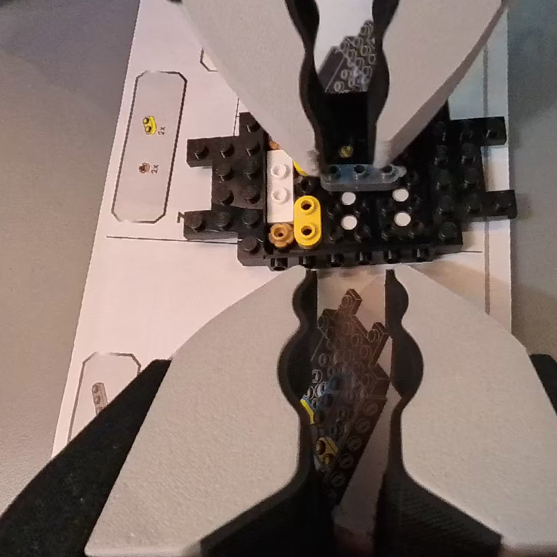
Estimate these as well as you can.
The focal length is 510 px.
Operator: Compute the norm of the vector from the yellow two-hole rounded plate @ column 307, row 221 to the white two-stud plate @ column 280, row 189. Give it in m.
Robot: roughly 0.014 metres
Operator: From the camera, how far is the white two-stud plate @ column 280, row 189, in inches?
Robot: roughly 6.2 inches
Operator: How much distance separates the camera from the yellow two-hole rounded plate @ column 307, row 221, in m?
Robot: roughly 0.150 metres
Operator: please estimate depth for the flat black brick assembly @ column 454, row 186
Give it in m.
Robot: roughly 0.144 metres
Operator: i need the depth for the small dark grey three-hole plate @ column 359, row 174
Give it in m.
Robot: roughly 0.148 metres
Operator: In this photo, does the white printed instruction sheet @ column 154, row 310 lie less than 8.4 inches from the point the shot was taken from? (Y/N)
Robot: Y
